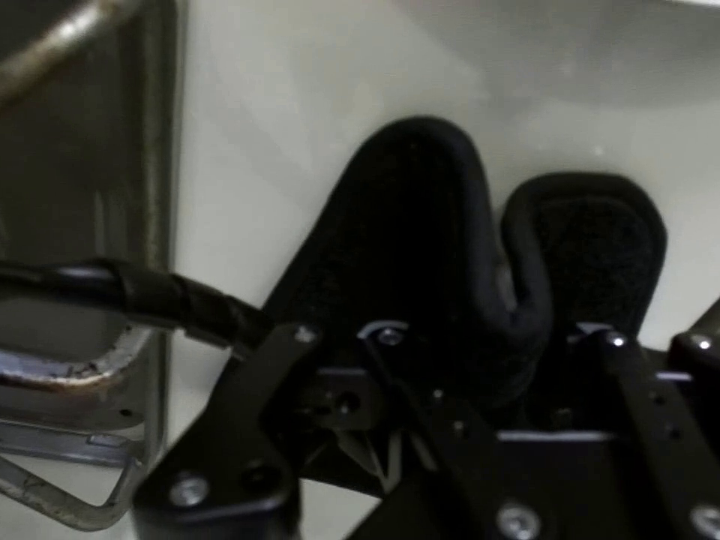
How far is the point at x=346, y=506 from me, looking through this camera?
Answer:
Approximately 26.9 cm.
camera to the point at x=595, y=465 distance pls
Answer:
Estimated at 9.1 cm.
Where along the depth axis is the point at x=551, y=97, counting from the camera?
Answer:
The camera is 13.0 cm from the point at x=551, y=97.
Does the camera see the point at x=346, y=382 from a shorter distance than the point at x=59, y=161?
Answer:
Yes.
